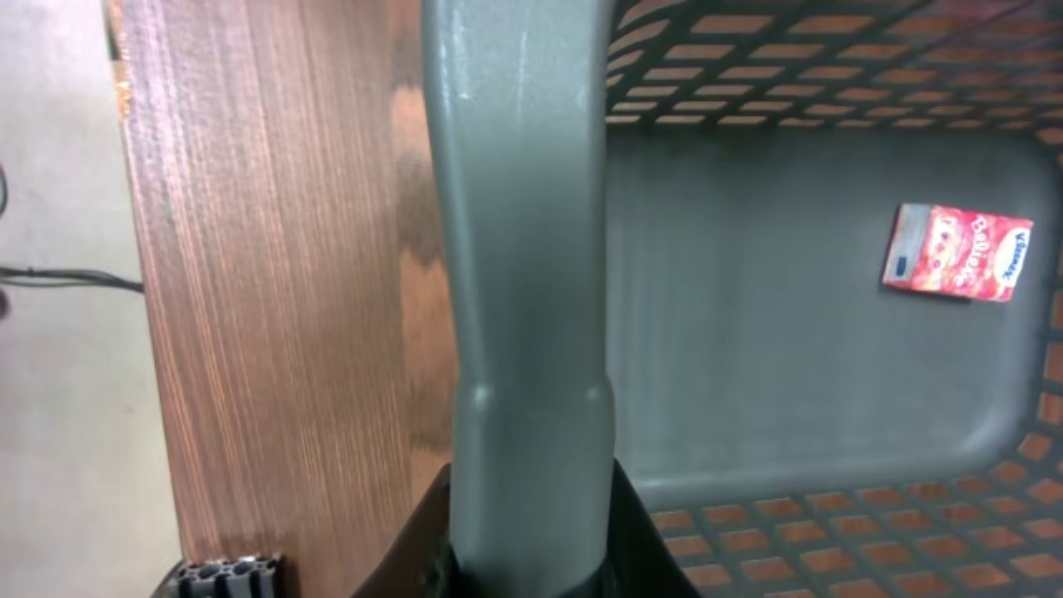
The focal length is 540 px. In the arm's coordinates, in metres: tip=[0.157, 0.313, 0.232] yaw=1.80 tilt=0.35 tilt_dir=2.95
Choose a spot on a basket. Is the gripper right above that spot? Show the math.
Basket: at (824, 416)
Where the gripper would land: (471, 300)
Error right in the image ≈ 0.229 m
Error up in the image ≈ -0.075 m
Image right, in the arm's axes = (cos(yaw), sin(yaw)) = (cos(1.80), sin(1.80)) = (-0.227, 0.974)
Image up, in the arm's axes = (-sin(yaw), cos(yaw)) = (-0.974, -0.227)
Move = error right * image right + error up * image up = 0.229 * (-0.227, 0.974) + (-0.075) * (-0.974, -0.227) = (0.021, 0.240) m
Target = tip + move = (0.157, 0.313) + (0.021, 0.240) = (0.178, 0.553) m
Length of the move = sqrt(0.021^2 + 0.240^2) = 0.241 m
Lined up (within 0.02 m)? 0.241 >= 0.02, so no
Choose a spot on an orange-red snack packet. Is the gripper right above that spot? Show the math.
Orange-red snack packet: at (957, 248)
Where the gripper would land: (471, 300)
Error right in the image ≈ 0.301 m
Error up in the image ≈ 0.037 m
Image right, in the arm's axes = (cos(yaw), sin(yaw)) = (cos(1.80), sin(1.80)) = (-0.227, 0.974)
Image up, in the arm's axes = (-sin(yaw), cos(yaw)) = (-0.974, -0.227)
Move = error right * image right + error up * image up = 0.301 * (-0.227, 0.974) + 0.037 * (-0.974, -0.227) = (-0.104, 0.285) m
Target = tip + move = (0.157, 0.313) + (-0.104, 0.285) = (0.053, 0.598) m
Length of the move = sqrt((-0.104)^2 + 0.285^2) = 0.303 m
Lined up (within 0.02 m)? 0.303 >= 0.02, so no
